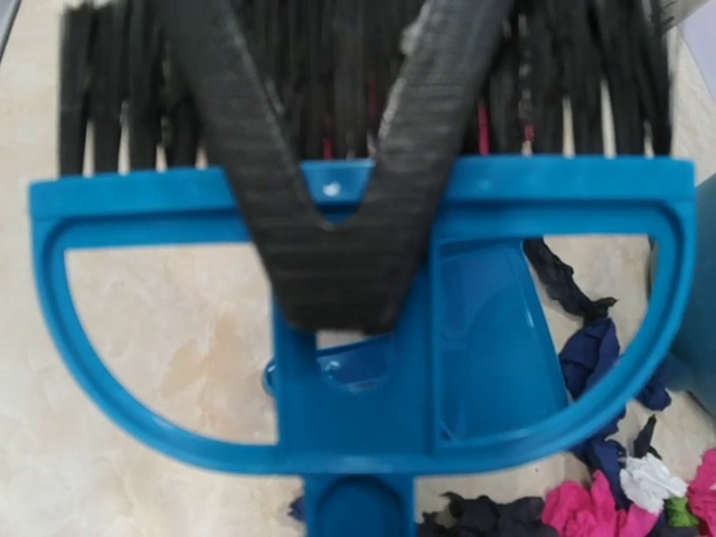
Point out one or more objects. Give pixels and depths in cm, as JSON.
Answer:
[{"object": "brush", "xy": [481, 336], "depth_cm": 32.1}]

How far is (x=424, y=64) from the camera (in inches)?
2.74

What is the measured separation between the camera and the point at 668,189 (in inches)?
3.06

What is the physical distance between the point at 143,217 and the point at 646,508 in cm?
27.5

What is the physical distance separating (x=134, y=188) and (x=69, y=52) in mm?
29

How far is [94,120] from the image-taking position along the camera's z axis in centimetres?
8.7

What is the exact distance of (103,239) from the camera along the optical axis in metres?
0.09

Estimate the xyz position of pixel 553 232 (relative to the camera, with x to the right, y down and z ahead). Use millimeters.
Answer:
(30, -5, 82)

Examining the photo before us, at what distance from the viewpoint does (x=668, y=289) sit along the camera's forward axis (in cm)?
8.3

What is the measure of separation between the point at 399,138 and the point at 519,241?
0.30 metres

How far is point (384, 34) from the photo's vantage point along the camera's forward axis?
75 millimetres

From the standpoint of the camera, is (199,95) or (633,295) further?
(633,295)

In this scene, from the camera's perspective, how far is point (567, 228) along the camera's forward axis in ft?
0.27

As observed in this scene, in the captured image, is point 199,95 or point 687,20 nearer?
point 199,95

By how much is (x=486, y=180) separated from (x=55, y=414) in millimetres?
213

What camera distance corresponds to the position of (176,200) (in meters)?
0.08

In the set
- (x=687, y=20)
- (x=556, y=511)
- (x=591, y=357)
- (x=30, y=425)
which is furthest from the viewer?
(x=687, y=20)

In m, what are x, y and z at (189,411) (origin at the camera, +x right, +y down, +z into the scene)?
(-0.072, 0.063, 0.243)
